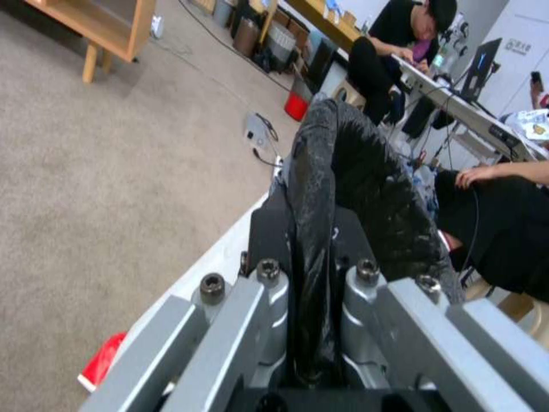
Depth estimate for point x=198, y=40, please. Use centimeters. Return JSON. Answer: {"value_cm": 234.6}
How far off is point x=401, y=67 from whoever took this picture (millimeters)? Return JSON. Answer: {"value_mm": 1964}
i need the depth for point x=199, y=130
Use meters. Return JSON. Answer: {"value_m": 1.350}
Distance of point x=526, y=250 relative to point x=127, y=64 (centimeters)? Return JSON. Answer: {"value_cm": 184.1}
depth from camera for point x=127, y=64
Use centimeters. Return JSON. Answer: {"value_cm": 137.8}
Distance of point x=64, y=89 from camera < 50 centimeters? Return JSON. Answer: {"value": false}
